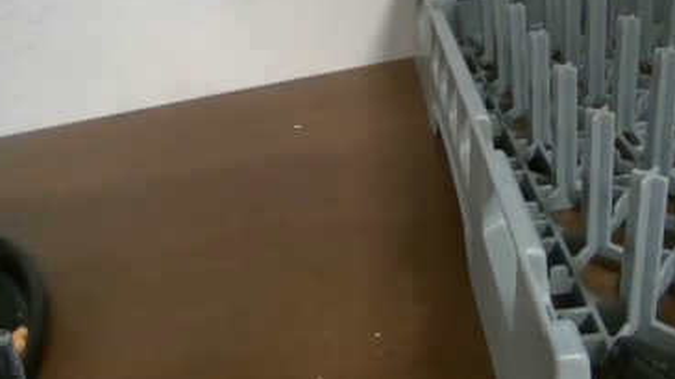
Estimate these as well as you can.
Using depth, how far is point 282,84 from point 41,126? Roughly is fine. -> 27 cm
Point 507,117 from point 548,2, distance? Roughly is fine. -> 16 cm
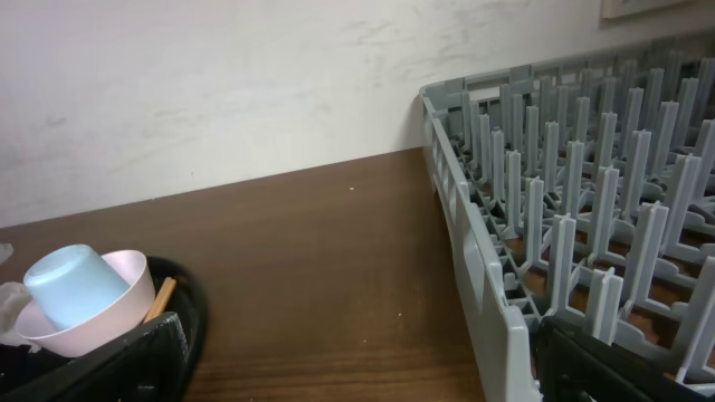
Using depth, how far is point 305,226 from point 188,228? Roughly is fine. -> 20 cm
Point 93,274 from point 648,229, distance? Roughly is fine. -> 45 cm
